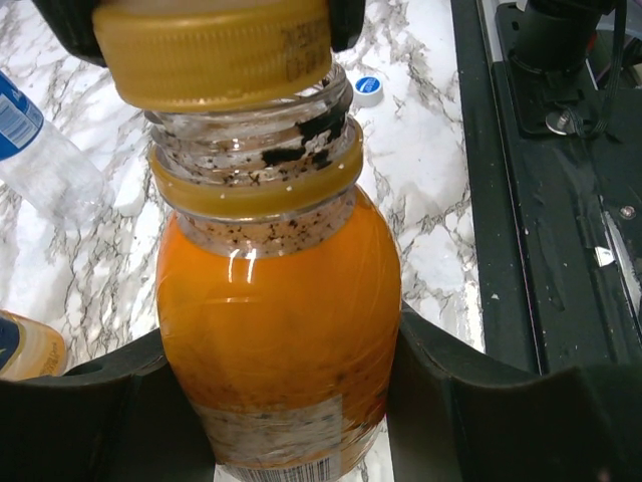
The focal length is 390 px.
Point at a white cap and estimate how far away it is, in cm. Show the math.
Pixel: (368, 87)
Edge pixels: (369, 76), (369, 106)
Size in the image = 106 - 76 = 30 px
True size ≈ 3.1 cm
Distance from the camera = focal length * true size / size in the image = 390 * 3.1 / 30 = 40.3 cm
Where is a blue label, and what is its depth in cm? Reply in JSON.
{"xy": [21, 117], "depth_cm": 29.0}
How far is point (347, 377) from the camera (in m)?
0.08
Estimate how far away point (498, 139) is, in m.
0.37
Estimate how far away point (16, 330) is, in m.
0.27
